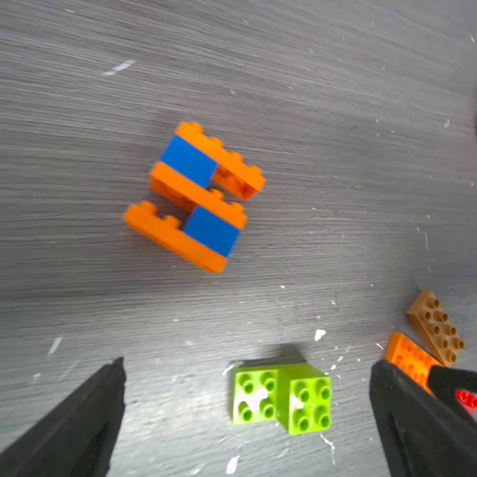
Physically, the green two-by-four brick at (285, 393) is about 66mm in length.
